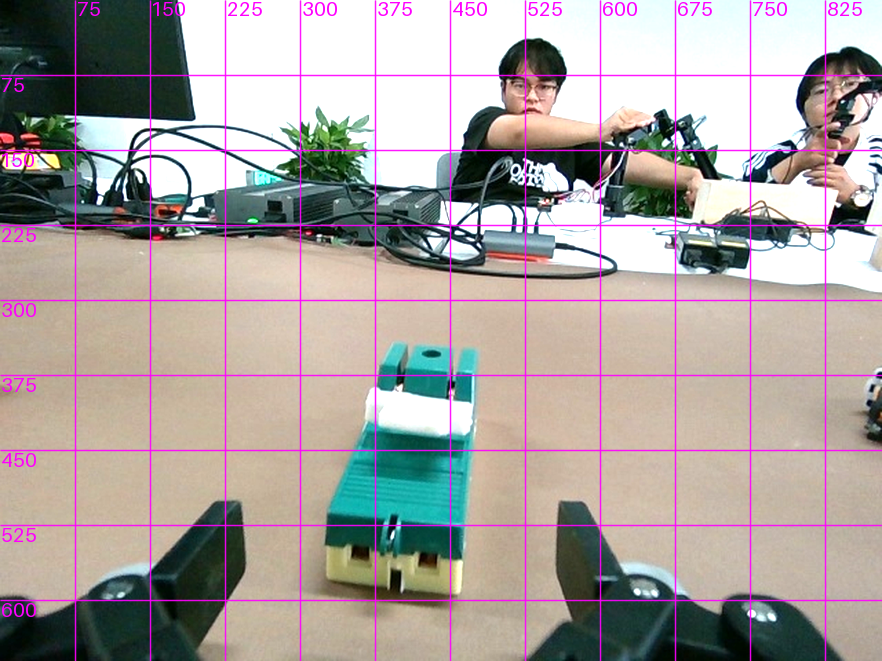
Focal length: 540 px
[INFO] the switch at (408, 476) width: 43 millimeters.
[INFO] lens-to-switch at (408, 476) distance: 182 millimeters.
